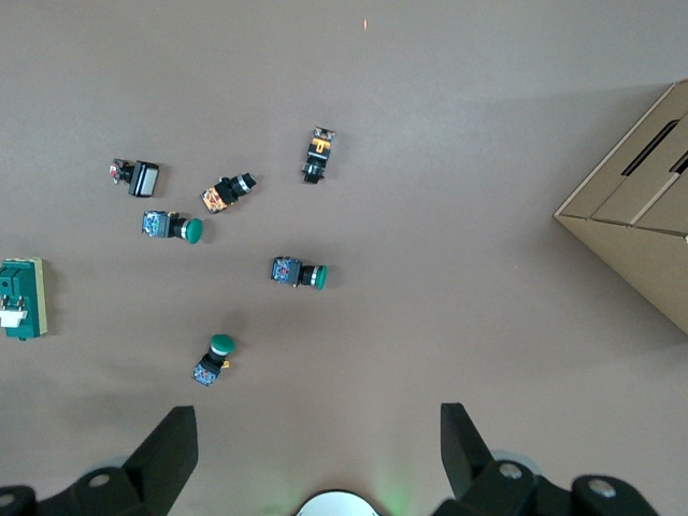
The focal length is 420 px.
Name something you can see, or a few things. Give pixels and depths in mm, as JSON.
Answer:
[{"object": "switch", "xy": [22, 299], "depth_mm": 616}]

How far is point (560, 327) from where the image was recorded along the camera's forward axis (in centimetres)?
65.1

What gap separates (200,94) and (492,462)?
2.016ft

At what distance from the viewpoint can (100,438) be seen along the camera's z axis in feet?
2.297

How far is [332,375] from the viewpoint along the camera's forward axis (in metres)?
0.671

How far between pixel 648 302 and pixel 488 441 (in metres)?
0.336

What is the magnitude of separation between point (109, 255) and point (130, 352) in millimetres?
160

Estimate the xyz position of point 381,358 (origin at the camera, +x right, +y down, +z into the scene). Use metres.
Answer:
(0.055, 0.158, 0.665)

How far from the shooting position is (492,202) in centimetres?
61.6

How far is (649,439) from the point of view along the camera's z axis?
685mm

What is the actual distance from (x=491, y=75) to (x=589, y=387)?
0.512m

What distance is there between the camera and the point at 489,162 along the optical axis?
0.606m

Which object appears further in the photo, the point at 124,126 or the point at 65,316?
the point at 65,316

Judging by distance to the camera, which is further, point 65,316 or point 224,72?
point 65,316

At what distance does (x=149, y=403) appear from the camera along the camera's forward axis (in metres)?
0.686

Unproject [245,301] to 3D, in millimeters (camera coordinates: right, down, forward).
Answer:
(-158, 65, 650)

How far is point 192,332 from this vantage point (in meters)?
0.661

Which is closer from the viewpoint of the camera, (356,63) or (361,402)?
(356,63)
